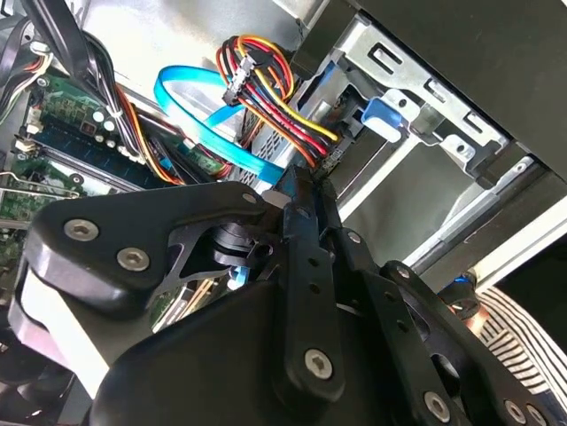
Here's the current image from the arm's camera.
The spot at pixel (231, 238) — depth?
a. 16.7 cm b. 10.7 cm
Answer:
b
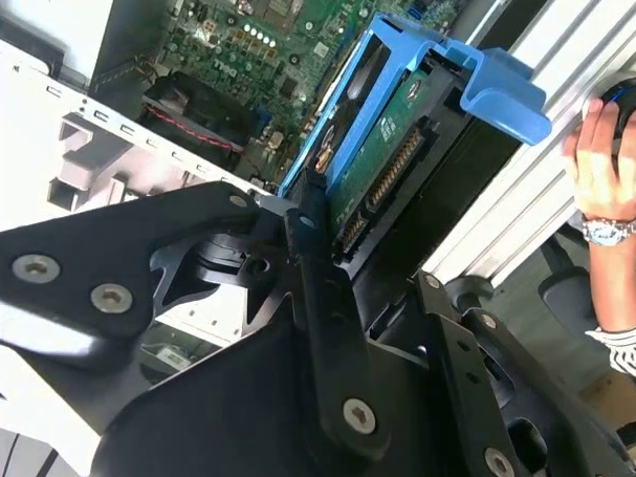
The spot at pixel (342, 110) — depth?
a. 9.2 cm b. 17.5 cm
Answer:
b
